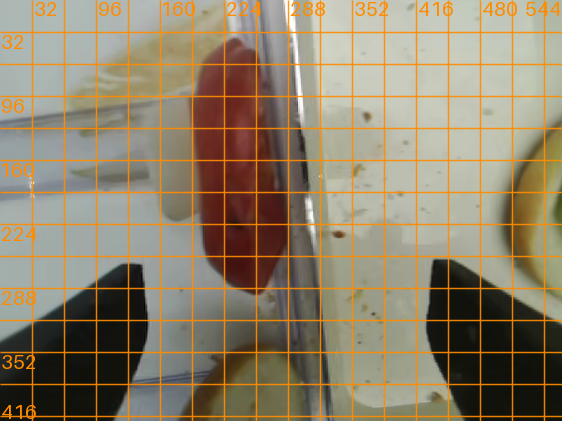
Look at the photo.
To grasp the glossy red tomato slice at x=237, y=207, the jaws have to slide left.
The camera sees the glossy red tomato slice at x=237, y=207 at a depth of 15 cm.
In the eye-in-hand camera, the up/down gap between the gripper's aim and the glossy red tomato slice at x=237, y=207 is 1 cm up.
